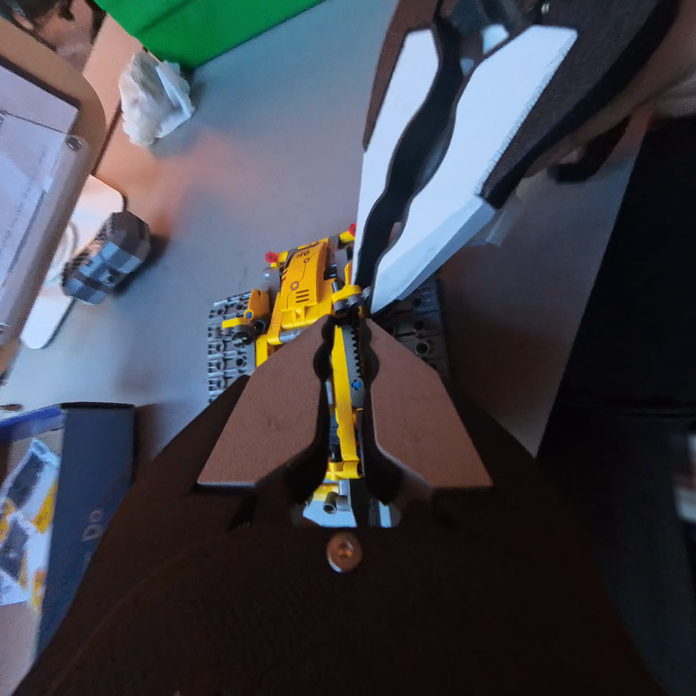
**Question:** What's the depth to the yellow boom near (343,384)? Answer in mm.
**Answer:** 136 mm

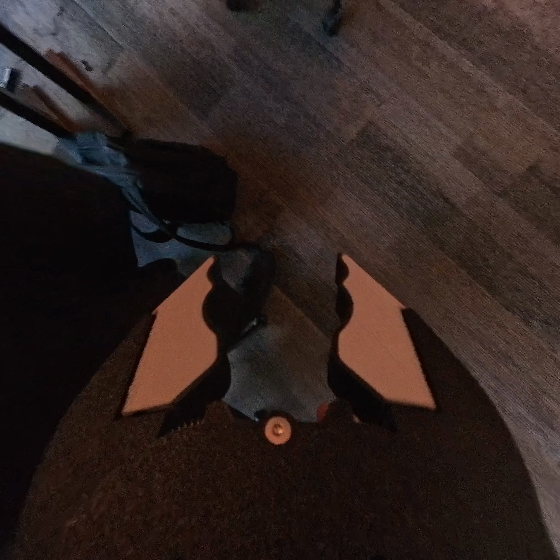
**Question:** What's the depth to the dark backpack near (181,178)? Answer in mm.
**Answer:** 652 mm

